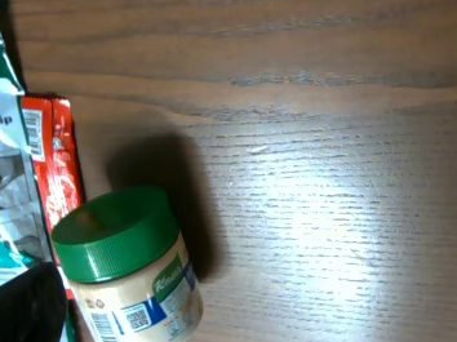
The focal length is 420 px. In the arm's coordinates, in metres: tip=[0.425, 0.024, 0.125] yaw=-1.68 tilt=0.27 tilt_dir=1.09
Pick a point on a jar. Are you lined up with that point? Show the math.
Jar: at (118, 238)
Where the gripper would land: (330, 123)
Gap right in the image ≈ -0.098 m
Gap up in the image ≈ -0.053 m
Image right, in the arm's axes = (cos(yaw), sin(yaw)) = (cos(-1.68), sin(-1.68)) = (-0.109, -0.994)
Image up, in the arm's axes = (-sin(yaw), cos(yaw)) = (0.994, -0.109)
Move = gap right · image right + gap up · image up = -0.098 · (-0.109, -0.994) + (-0.053) · (0.994, -0.109) = (-0.042, 0.103) m
New position = tip + move = (0.425, 0.024) + (-0.042, 0.103) = (0.383, 0.127) m
Distance to move = √((-0.042)² + 0.103²) = 0.111 m
Lined up (within 0.02 m)? 0.111 ≥ 0.02, so no
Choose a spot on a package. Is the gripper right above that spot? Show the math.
Package: at (45, 109)
Where the gripper would land: (330, 123)
Gap right in the image ≈ -0.172 m
Gap up in the image ≈ -0.002 m
Image right, in the arm's axes = (cos(yaw), sin(yaw)) = (cos(-1.68), sin(-1.68)) = (-0.109, -0.994)
Image up, in the arm's axes = (-sin(yaw), cos(yaw)) = (0.994, -0.109)
Move = gap right · image right + gap up · image up = -0.172 · (-0.109, -0.994) + (-0.002) · (0.994, -0.109) = (0.017, 0.171) m
New position = tip + move = (0.425, 0.024) + (0.017, 0.171) = (0.442, 0.195) m
Distance to move = √(0.017² + 0.171²) = 0.172 m
Lined up (within 0.02 m)? 0.172 ≥ 0.02, so no
